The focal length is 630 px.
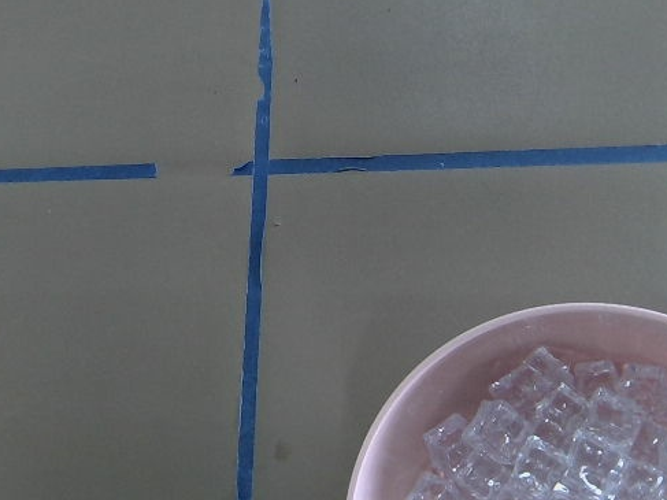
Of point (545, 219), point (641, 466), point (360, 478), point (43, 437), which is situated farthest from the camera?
point (43, 437)

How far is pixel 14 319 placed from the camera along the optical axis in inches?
16.52

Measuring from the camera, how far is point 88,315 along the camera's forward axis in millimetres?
411

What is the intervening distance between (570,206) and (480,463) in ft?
0.513

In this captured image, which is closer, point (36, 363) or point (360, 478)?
point (360, 478)

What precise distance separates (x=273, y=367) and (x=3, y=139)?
25.6cm

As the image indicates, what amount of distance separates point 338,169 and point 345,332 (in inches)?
4.01

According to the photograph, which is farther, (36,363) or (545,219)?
(36,363)

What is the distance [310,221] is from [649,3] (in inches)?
9.53

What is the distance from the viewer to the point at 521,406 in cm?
31.9

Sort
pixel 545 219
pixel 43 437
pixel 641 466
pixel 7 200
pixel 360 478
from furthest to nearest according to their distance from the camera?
pixel 7 200, pixel 43 437, pixel 545 219, pixel 641 466, pixel 360 478

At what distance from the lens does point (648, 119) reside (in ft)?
1.221

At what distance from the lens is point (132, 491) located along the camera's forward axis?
1.272ft

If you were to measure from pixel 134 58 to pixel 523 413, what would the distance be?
1.108 ft

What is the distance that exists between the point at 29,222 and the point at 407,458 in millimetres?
296

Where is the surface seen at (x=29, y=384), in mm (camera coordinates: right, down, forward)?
(-200, 88, 411)

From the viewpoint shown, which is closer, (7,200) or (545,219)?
(545,219)

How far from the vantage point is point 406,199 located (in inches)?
15.29

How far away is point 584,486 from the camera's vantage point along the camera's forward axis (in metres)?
0.303

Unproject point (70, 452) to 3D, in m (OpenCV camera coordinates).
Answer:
(-0.167, 0.129, 0.398)

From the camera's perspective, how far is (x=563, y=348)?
12.24 inches

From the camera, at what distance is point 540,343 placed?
0.308 meters

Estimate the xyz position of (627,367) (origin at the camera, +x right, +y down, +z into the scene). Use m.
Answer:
(0.143, 0.057, 0.312)
